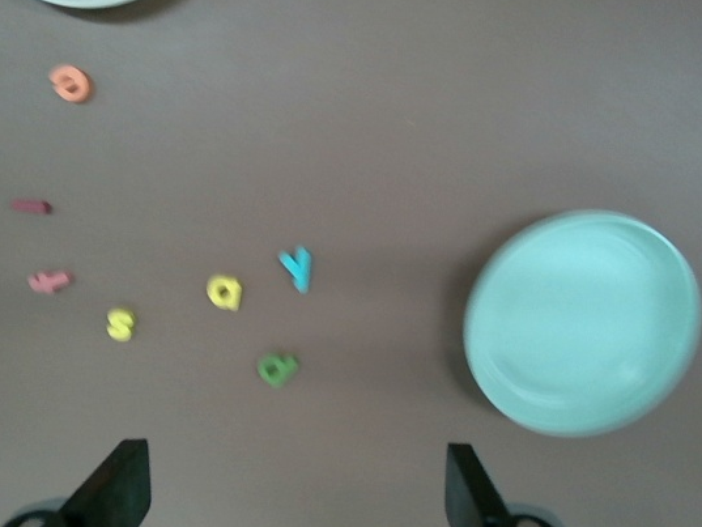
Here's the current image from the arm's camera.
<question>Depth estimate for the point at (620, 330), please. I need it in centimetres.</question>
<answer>Roughly 45.6 cm.</answer>
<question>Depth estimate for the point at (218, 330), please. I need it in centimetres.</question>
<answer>Roughly 44.6 cm.</answer>
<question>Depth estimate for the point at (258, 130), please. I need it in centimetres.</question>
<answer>Roughly 40.8 cm.</answer>
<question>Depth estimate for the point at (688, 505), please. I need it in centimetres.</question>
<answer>Roughly 50.8 cm.</answer>
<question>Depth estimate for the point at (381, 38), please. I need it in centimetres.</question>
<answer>Roughly 39.6 cm.</answer>
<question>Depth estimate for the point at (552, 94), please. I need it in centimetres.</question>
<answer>Roughly 41.2 cm.</answer>
